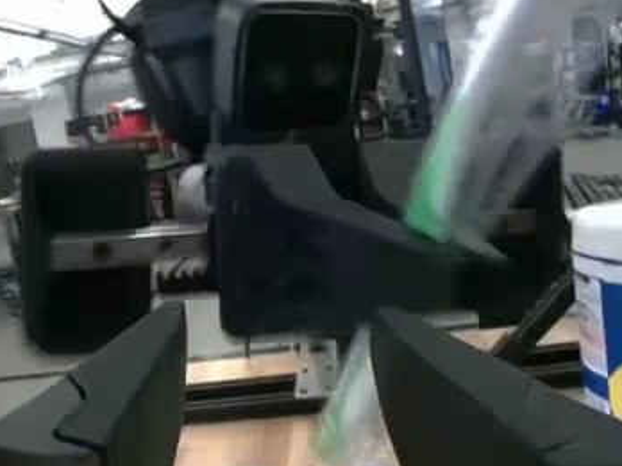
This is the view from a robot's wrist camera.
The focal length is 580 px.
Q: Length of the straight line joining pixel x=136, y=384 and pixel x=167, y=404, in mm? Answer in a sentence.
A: The estimated distance from pixel x=167, y=404 to pixel x=136, y=384 is 17 mm.
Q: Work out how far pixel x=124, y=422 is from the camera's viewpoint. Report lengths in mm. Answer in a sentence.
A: Measured from the camera, pixel x=124, y=422 is 63 mm away.
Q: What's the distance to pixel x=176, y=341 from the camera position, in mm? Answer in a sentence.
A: From the lens, pixel x=176, y=341 is about 90 mm away.
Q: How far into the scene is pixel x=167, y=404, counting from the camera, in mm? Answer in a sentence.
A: Relative to the camera, pixel x=167, y=404 sits at a depth of 86 mm.
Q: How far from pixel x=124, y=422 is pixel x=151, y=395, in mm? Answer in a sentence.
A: The segment joining pixel x=151, y=395 and pixel x=124, y=422 has a length of 12 mm.
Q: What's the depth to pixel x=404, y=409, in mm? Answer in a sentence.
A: In camera coordinates, pixel x=404, y=409 has a depth of 92 mm.
